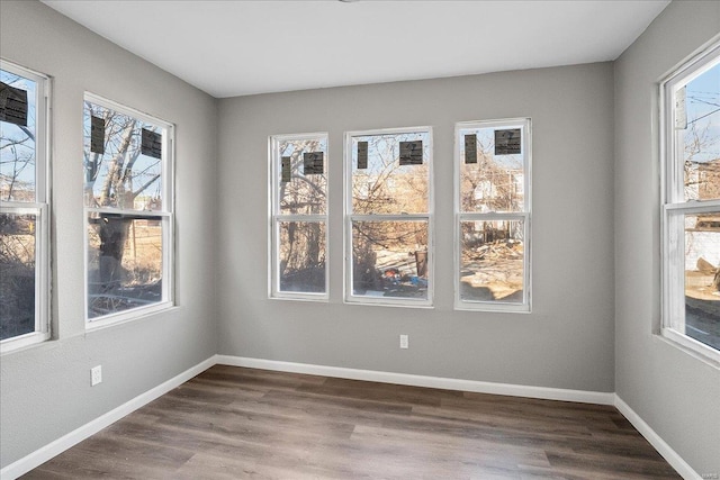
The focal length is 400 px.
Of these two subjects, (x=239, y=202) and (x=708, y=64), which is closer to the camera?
(x=708, y=64)

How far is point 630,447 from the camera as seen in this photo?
2479mm

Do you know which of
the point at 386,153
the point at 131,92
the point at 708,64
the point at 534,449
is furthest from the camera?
the point at 386,153

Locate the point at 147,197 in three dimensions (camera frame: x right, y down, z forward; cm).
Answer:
(-175, -35, 327)

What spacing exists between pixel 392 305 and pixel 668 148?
2277 mm

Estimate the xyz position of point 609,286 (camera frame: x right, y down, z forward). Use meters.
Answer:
(1.95, 0.36, 3.10)

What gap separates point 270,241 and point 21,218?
1.93m

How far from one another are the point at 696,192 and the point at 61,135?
3753 millimetres

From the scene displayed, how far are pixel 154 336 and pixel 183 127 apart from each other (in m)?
1.82

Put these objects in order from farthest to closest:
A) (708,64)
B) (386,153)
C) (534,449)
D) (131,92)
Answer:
(386,153) → (131,92) → (534,449) → (708,64)

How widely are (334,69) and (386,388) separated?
2731mm

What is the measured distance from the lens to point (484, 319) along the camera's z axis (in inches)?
131

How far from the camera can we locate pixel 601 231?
311cm

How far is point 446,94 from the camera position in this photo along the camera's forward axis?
11.1 feet

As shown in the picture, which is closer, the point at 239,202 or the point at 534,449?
the point at 534,449

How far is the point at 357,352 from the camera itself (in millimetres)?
3645

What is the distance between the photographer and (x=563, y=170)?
3162 millimetres

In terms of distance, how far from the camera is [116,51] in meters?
2.85

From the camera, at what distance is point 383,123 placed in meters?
3.54

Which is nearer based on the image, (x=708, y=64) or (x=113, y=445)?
(x=708, y=64)

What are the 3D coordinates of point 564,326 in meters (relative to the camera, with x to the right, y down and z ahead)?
(1.64, 0.70, 3.18)

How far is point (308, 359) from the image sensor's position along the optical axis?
12.4 ft

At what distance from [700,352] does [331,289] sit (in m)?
2.63
